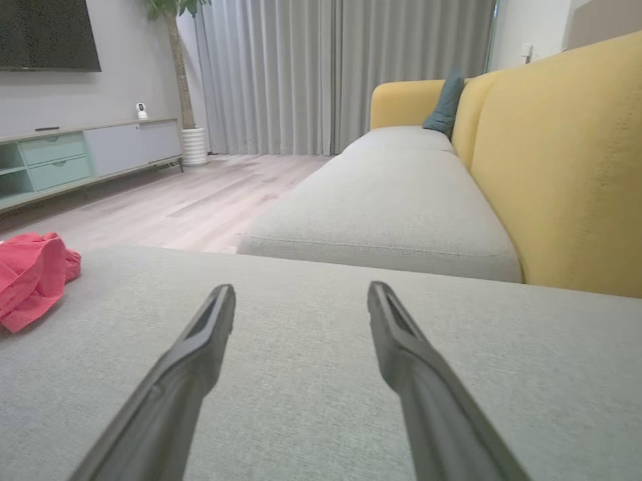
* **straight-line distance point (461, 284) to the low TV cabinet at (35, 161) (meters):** 2.4
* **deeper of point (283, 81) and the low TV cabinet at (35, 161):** point (283, 81)
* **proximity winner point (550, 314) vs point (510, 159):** point (550, 314)
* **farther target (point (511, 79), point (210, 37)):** point (210, 37)
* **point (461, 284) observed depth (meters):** 0.4
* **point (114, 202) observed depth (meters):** 2.3
